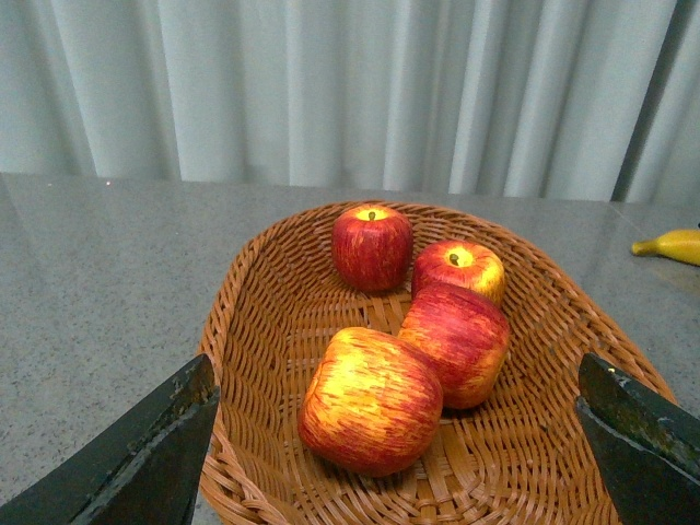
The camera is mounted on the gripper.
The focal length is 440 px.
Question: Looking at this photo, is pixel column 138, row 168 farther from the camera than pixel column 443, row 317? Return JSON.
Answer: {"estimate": true}

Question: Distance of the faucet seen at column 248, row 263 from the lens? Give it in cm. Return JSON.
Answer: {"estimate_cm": null}

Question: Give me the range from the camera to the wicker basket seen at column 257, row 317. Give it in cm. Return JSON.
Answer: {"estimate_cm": 30.1}

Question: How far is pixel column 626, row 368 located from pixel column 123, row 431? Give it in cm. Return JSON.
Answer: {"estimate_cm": 24.2}

